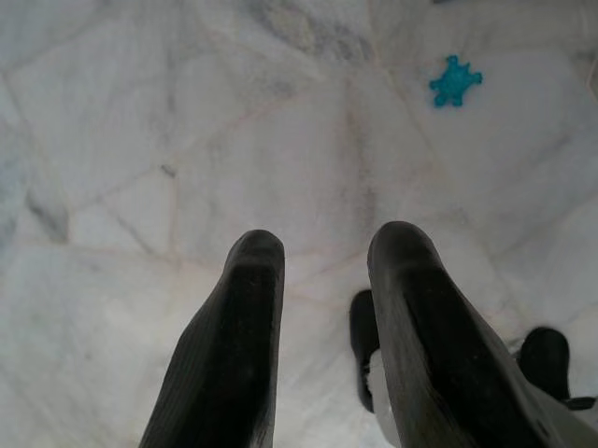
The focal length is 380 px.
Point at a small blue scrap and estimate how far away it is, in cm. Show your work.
Position in the image: (458, 79)
Edge pixels: (435, 104), (469, 63)
Apparent span = sqrt((469 - 435)^2 + (104 - 63)^2) = 53 px
Physical span ≈ 9.1 cm
Depth = focal length * physical span / apparent span = 380 * 9.1 / 53 = 65.2 cm
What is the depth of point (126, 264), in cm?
67.9
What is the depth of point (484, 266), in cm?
63.8
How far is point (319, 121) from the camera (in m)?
0.674
